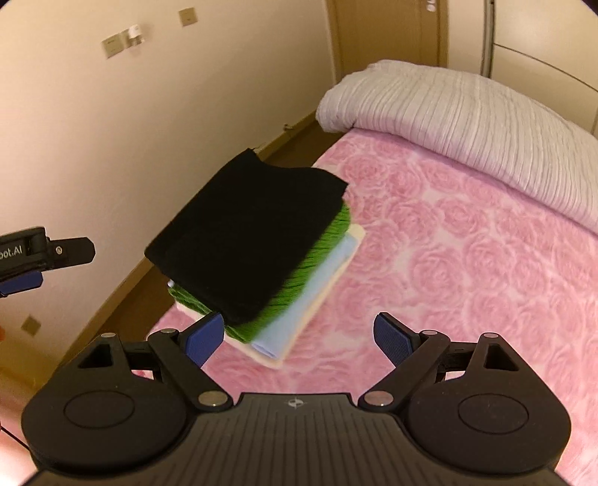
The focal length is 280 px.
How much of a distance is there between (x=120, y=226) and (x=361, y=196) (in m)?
1.012

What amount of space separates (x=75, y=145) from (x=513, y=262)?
4.500 feet

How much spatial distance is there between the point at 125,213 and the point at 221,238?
95.5 cm

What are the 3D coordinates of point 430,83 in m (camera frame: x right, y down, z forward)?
(0.421, -0.552, 0.692)

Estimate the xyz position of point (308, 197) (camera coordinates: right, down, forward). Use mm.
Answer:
(14, -83, 382)

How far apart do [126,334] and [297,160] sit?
4.252 feet

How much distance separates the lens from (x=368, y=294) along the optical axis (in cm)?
48.8

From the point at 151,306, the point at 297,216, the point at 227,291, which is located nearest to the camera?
the point at 227,291

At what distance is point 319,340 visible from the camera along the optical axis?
17.65 inches

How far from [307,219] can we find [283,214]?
0.109ft

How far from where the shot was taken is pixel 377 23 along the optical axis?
1.263 metres

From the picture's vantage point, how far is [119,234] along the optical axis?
3.482 feet

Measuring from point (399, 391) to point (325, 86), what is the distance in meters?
1.993

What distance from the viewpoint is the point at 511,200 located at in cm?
56.4

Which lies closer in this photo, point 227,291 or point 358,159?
point 227,291

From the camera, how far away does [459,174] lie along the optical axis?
0.636 meters

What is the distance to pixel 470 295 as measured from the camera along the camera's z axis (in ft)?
1.494

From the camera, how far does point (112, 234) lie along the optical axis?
1.027m

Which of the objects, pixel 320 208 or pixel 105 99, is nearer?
pixel 320 208

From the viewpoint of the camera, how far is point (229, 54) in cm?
103.5

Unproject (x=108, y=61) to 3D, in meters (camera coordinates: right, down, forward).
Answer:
(-0.692, -0.714, 0.653)

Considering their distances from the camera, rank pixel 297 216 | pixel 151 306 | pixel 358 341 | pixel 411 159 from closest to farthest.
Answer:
pixel 297 216 < pixel 358 341 < pixel 411 159 < pixel 151 306
